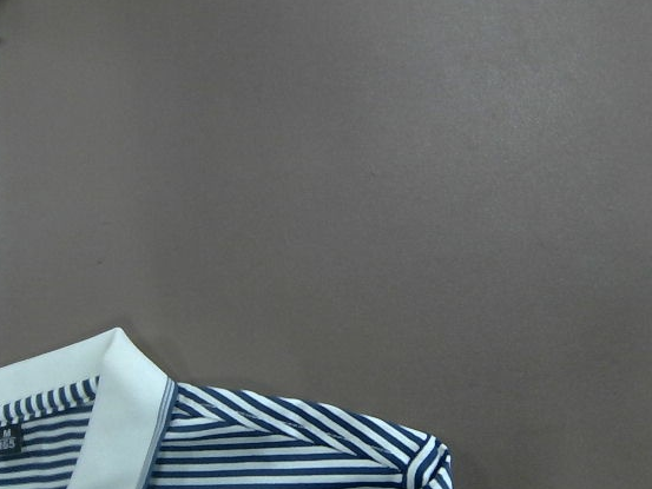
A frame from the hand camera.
1. Find the distance between the spot at (567, 266) and the camera.
a) 15 centimeters
b) 24 centimeters
b
2. Tell me how far into the scene the spot at (259, 124) sits, measured from the camera.
a) 29 centimeters
b) 13 centimeters
c) 62 centimeters
d) 6 centimeters
a
3. How far away from the viewer does the spot at (574, 279) sit?
a) 44 centimeters
b) 7 centimeters
c) 13 centimeters
d) 24 centimeters
d
